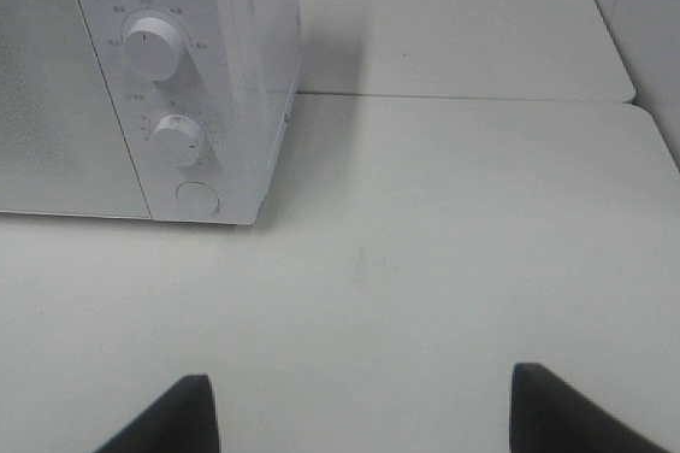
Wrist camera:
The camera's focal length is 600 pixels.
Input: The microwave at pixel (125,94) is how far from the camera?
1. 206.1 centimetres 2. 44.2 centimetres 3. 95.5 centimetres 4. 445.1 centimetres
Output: 2. 44.2 centimetres
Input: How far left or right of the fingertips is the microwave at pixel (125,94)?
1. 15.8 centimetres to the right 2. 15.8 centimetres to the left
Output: 2. 15.8 centimetres to the left
